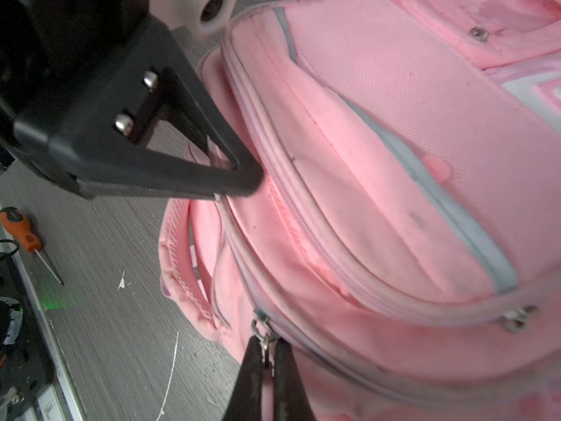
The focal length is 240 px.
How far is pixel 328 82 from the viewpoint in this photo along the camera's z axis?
0.139 meters

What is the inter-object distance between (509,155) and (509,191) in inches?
0.79

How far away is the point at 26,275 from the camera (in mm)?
316

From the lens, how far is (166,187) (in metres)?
0.095

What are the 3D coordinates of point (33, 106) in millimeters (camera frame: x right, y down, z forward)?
(-82, -33, 76)

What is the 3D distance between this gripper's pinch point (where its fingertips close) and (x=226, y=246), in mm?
46

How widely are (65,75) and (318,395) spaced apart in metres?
0.143

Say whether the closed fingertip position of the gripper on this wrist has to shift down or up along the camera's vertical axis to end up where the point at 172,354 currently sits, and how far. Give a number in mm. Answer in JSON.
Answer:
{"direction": "down", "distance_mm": 93}

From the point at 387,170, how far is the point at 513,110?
81mm

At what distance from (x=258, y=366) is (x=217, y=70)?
0.465ft

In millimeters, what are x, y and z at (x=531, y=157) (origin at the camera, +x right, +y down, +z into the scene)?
(115, -23, 114)

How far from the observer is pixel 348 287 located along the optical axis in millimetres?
99

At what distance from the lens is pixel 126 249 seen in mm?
297

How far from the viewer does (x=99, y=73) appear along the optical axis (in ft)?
0.273

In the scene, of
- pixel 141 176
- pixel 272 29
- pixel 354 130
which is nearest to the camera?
pixel 141 176

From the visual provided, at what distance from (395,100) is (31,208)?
1.667 ft

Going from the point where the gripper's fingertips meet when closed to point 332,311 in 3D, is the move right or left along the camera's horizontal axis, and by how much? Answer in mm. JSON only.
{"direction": "right", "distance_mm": 26}

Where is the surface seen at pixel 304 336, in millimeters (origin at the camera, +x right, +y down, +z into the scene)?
(9, 45, 90)

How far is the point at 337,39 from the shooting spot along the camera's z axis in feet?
0.493

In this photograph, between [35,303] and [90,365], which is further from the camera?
[35,303]

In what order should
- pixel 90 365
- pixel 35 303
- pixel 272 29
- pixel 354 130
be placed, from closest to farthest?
pixel 354 130, pixel 272 29, pixel 90 365, pixel 35 303

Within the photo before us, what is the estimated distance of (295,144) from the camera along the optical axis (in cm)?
11.3

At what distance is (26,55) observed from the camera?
70mm

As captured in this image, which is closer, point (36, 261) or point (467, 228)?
point (467, 228)

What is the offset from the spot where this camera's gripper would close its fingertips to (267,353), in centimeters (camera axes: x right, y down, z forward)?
(0.0, -0.4, -1.2)

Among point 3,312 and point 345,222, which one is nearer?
point 345,222

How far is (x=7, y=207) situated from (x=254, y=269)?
1.675 ft
